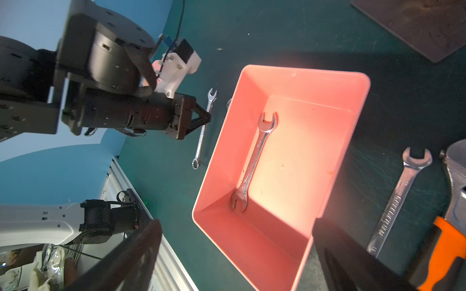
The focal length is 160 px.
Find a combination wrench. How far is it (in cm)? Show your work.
Pixel: (396, 201)
Endpoints: (367, 244), (416, 158)
Span in the image = sqrt((416 - 367)^2 + (244 - 158)^2) = 99 px
Actual span: about 10.6 cm
Distance from the camera = focal length * actual span / span in the image = 160 * 10.6 / 99 = 17.1 cm
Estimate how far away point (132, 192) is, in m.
0.528
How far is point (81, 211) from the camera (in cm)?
38.5
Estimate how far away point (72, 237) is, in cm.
35.3
